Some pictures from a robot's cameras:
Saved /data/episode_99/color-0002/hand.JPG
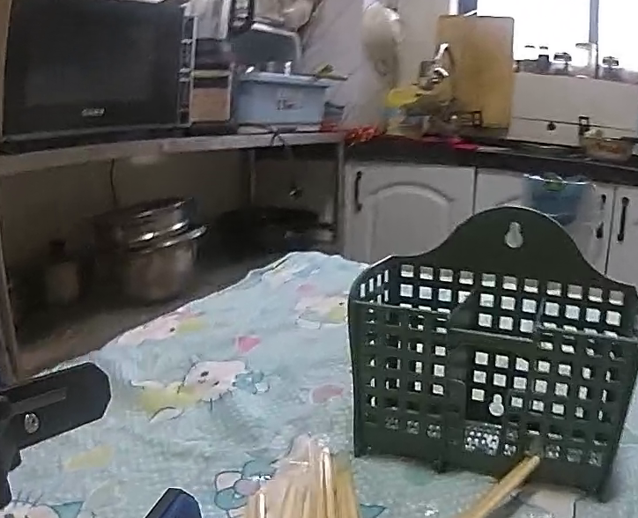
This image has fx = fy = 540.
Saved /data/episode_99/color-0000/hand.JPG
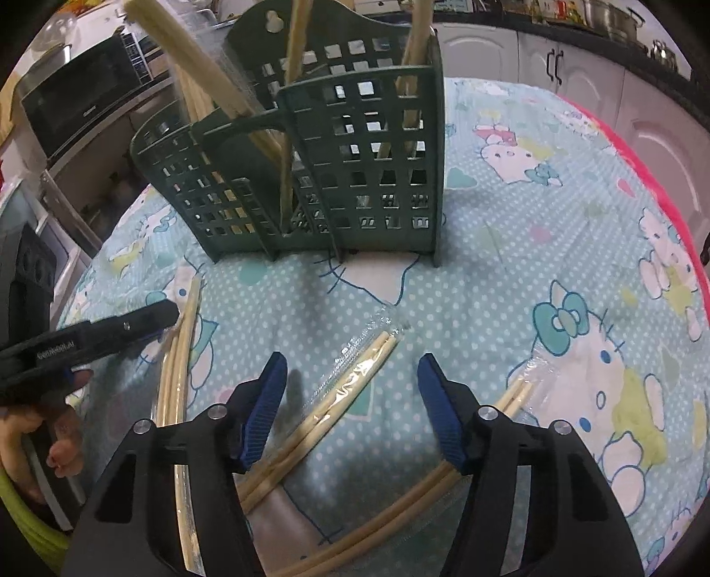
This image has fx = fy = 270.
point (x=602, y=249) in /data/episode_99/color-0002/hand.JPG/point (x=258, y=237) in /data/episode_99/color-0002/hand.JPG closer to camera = point (x=602, y=249) in /data/episode_99/color-0002/hand.JPG
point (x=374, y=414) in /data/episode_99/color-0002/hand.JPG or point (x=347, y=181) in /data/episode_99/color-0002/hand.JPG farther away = point (x=347, y=181) in /data/episode_99/color-0002/hand.JPG
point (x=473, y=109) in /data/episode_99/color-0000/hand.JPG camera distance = 0.9 feet
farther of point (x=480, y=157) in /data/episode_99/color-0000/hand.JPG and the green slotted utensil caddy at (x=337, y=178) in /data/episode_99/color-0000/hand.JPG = point (x=480, y=157) in /data/episode_99/color-0000/hand.JPG
